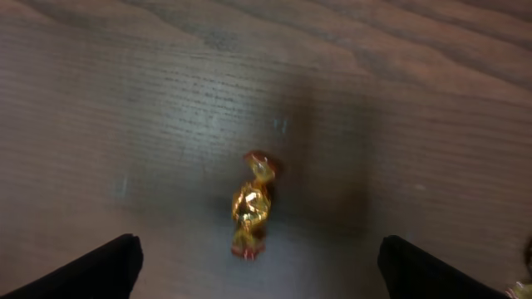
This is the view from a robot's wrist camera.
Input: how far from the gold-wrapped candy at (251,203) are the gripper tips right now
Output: roughly 44 millimeters
